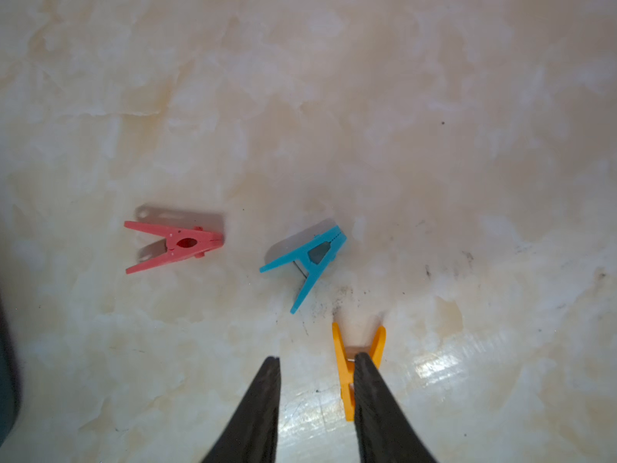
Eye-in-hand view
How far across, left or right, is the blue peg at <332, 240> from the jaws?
0.6 centimeters to the right
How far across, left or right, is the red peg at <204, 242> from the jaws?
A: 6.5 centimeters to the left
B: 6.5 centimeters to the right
A
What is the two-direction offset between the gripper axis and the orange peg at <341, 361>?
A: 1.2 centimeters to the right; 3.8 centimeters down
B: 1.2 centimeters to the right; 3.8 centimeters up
A
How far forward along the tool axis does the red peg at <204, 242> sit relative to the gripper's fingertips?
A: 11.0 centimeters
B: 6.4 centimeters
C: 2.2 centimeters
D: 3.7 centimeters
B
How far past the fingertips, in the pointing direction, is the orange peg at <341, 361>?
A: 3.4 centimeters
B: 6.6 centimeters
A
